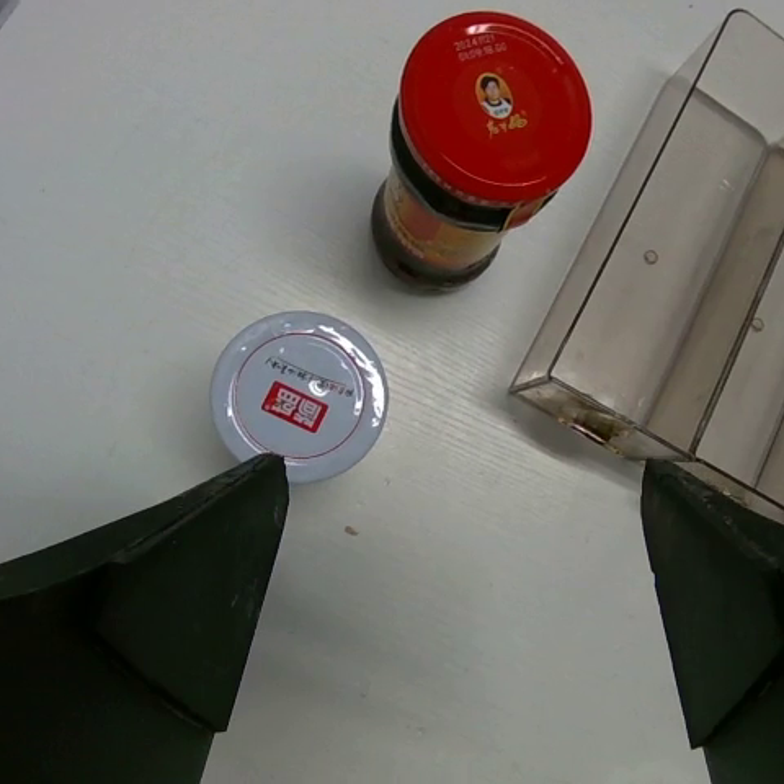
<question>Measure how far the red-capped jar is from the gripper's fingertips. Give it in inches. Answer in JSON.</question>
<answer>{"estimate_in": 4.8}</answer>
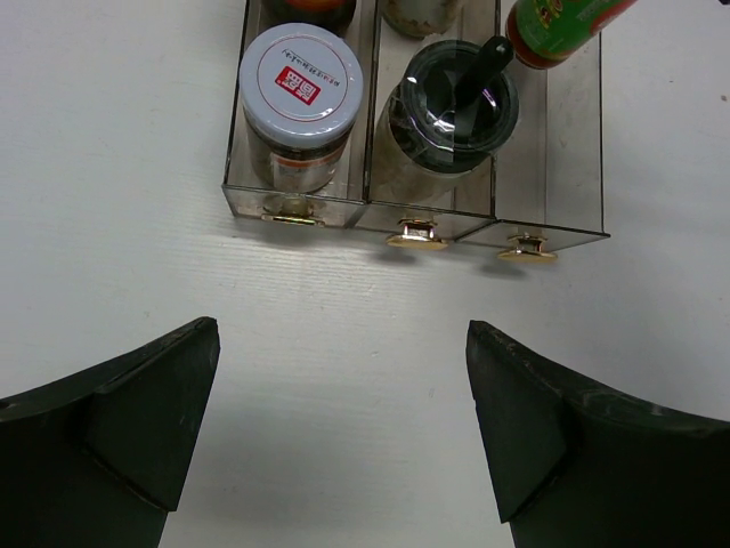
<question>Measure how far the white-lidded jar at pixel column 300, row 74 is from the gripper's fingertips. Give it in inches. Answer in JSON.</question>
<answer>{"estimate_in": 5.4}</answer>
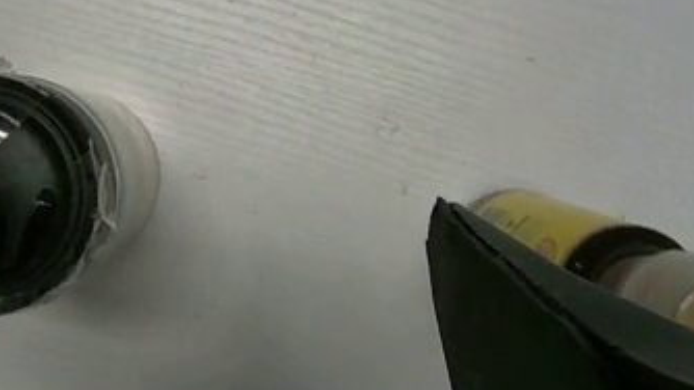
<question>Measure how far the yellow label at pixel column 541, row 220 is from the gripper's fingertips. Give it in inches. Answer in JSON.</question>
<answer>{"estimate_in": 5.2}</answer>
